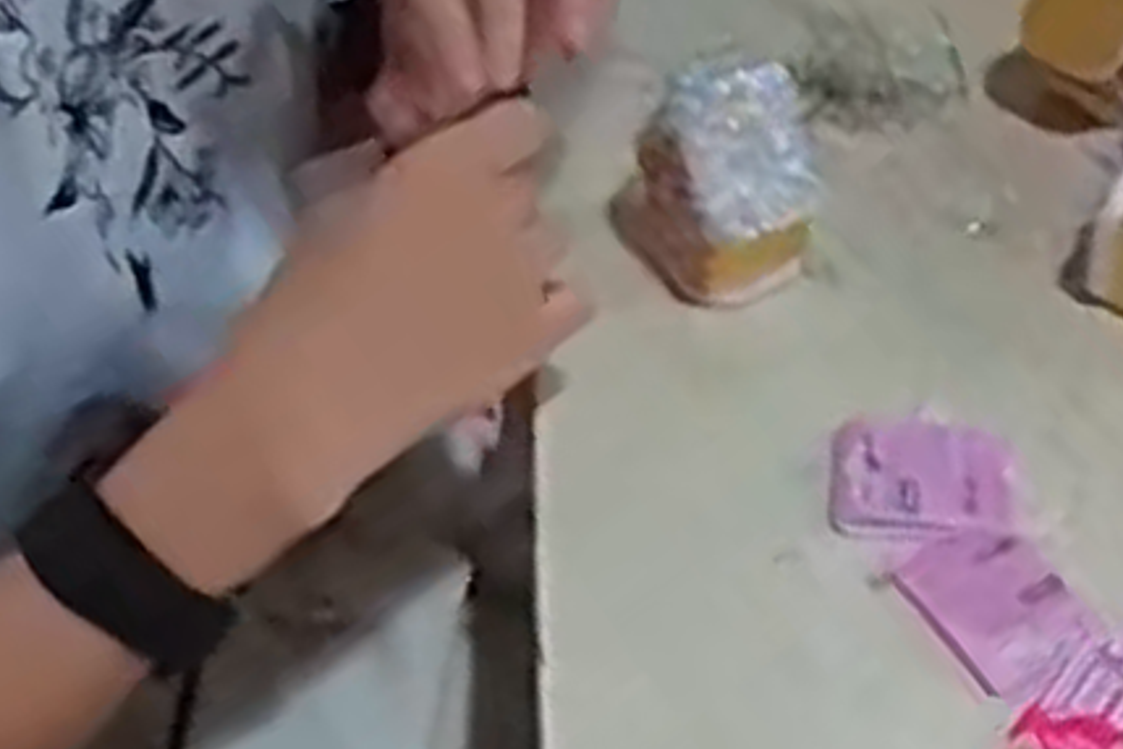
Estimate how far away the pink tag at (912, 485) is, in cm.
62.3
